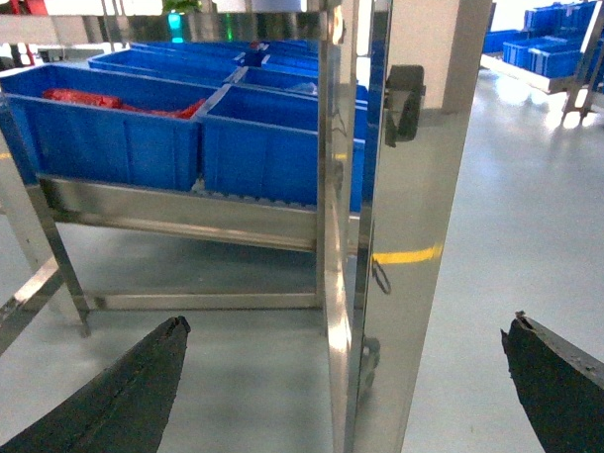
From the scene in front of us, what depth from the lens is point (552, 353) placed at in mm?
80

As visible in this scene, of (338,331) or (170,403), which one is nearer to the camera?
(170,403)

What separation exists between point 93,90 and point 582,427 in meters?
1.28

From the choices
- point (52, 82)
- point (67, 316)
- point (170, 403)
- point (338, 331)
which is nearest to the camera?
point (170, 403)

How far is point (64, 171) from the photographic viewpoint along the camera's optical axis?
89.1 cm

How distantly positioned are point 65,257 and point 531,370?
92.9cm

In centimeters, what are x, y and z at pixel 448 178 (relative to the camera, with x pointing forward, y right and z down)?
(17.9, 6.6, -2.2)

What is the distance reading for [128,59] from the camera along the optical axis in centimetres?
144.2

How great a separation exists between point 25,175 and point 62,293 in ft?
0.84

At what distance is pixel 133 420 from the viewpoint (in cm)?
7.9

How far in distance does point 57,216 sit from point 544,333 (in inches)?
39.52

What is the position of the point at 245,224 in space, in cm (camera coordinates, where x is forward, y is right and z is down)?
(90.2, -12.8, -0.5)

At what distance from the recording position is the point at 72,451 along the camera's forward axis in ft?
0.21

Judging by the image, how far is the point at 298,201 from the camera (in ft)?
3.05

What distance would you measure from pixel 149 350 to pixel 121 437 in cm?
1.7

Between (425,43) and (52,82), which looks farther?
(52,82)

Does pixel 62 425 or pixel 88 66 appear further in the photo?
pixel 88 66

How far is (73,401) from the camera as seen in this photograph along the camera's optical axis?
7.3 cm

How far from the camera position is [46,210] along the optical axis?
0.78 metres

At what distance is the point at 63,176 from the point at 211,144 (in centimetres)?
33.3

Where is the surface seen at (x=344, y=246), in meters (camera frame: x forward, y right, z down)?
(0.857, 0.091, 0.044)

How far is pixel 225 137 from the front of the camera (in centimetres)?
85.0

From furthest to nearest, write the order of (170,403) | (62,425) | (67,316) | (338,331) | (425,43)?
(67,316)
(338,331)
(425,43)
(170,403)
(62,425)
